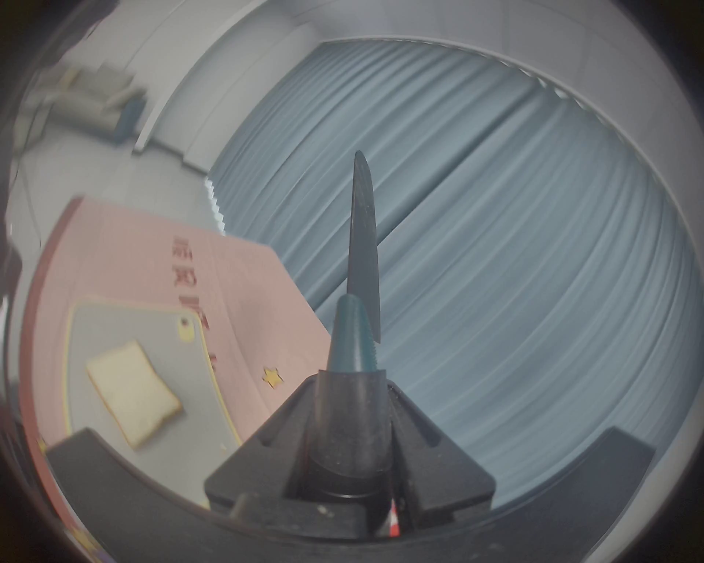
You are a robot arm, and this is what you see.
camera depth of the point at <383, 135>	105 cm
which nearer the point at <478, 409> vs the point at <254, 200>	the point at <478, 409>
front-most of the point at <239, 180>, the point at <389, 302>	the point at <389, 302>
distance between the point at <239, 180> and the point at <389, 302>	214 cm
distance the point at <478, 409> to the point at <243, 208>	241 cm
